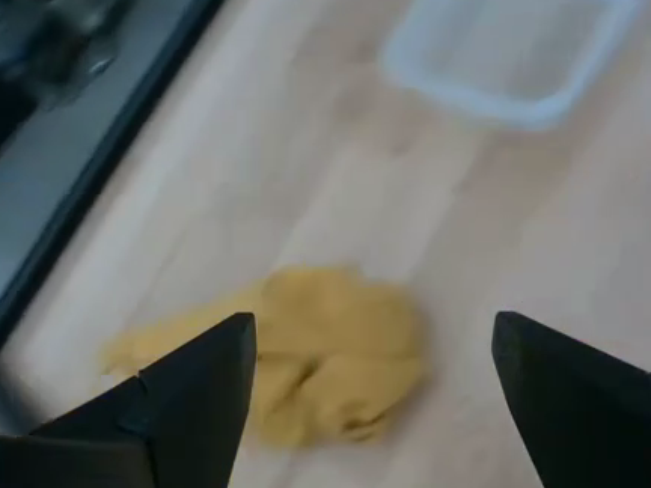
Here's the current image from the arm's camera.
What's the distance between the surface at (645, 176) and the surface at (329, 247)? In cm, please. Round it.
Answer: 19 centimetres
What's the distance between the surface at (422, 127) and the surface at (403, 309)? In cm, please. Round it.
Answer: 14 centimetres
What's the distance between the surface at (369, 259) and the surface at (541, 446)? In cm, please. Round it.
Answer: 24 centimetres
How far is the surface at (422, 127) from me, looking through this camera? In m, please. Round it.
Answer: The depth is 0.34 metres.
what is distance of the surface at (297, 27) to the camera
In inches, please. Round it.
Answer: 17 inches.
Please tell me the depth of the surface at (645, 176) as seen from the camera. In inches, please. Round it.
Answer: About 11 inches from the camera.
